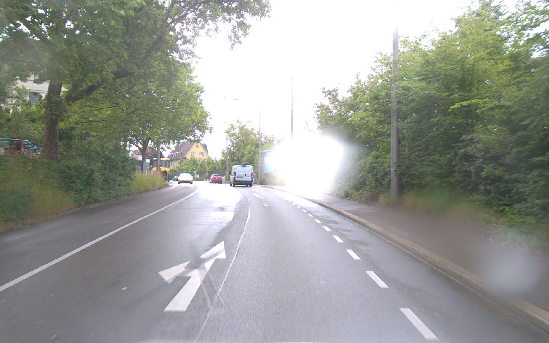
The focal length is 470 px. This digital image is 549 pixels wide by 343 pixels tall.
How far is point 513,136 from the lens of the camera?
10007mm

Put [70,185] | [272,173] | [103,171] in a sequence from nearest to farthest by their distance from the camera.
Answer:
1. [70,185]
2. [103,171]
3. [272,173]

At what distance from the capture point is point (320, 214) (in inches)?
653

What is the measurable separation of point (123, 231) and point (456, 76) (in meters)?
9.86

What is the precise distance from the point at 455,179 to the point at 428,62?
370 centimetres

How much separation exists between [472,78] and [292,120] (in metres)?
31.9

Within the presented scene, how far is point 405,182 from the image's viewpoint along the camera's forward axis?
58.0ft

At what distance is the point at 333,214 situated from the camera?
16582mm

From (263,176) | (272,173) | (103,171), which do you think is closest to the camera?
(103,171)

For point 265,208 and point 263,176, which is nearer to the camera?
point 265,208

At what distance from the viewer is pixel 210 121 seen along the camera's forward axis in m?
47.0

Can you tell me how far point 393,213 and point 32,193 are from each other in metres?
11.3

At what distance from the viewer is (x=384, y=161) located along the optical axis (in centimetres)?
2044

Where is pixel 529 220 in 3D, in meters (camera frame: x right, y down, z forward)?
(5.00, 0.93, 9.26)

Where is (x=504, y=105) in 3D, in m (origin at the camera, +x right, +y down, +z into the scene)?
(5.03, -1.37, 10.33)

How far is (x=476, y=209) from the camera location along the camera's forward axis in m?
11.4

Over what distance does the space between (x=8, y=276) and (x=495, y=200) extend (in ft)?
33.6

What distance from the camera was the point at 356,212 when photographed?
15.9 meters

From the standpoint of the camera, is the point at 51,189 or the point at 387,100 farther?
the point at 387,100

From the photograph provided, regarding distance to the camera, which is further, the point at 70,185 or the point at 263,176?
the point at 263,176

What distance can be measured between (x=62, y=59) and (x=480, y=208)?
14688 mm

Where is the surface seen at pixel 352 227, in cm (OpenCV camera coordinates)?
(210, 144, 1272)

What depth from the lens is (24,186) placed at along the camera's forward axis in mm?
14595
